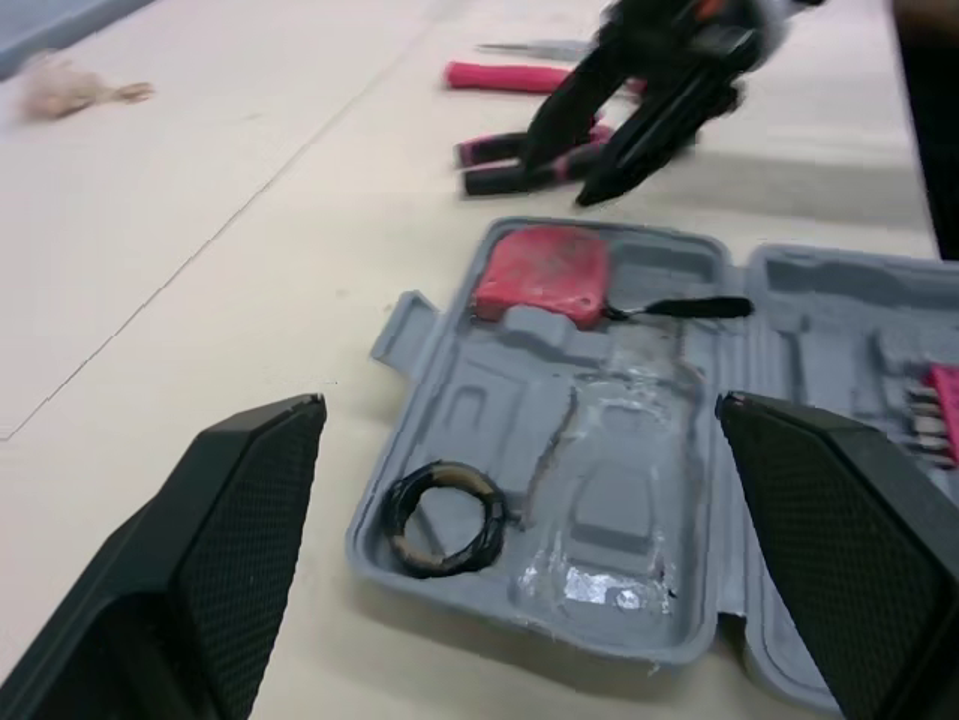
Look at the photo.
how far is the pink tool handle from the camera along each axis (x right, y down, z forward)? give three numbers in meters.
[-0.011, -0.230, 0.473]
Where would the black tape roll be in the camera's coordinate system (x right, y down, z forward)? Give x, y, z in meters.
[-0.026, 0.049, 0.212]
